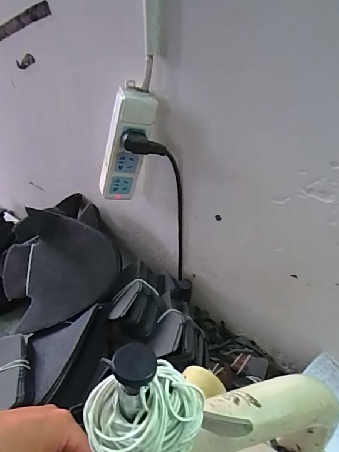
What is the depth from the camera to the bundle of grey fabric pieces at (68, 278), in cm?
58.7
